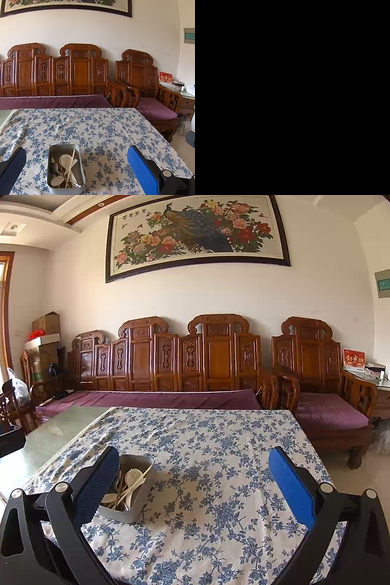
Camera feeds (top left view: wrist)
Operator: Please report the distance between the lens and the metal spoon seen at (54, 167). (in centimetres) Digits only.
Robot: 39.6
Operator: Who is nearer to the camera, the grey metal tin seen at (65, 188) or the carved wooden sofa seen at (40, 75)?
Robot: grey metal tin
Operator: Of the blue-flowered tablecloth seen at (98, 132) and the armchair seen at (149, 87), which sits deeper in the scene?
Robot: armchair
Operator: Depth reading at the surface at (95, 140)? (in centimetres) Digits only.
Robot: 61.2
